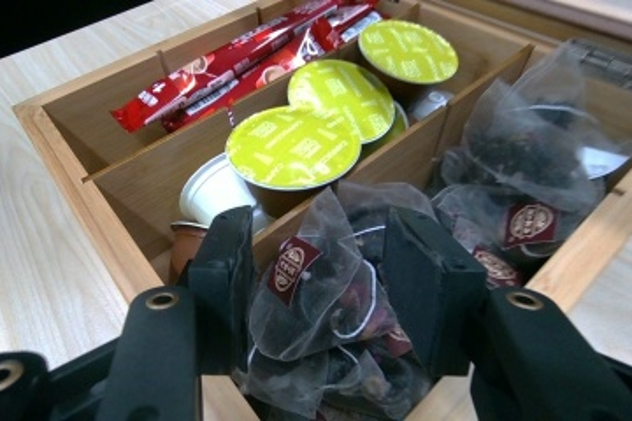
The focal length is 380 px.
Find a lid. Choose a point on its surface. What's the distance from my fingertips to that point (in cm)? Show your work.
Where the fingertips would meet: at (315, 232), depth ≈ 11.2 cm
Lid: at (402, 48), depth ≈ 19.5 cm
Ahead = object depth − fingertip depth = 19.5 − 11.2 = 8.3 cm
Right of the fingertips ≈ 5.1 cm
Down from the fingertips ≈ -9.0 cm
Straight-line distance = √(ahead² + right² + down²) = √(8.3² + 5.1² + (-9.0)²) = 13.3 cm
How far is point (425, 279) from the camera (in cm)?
7.4
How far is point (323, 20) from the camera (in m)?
0.21
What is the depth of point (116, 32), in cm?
39.3
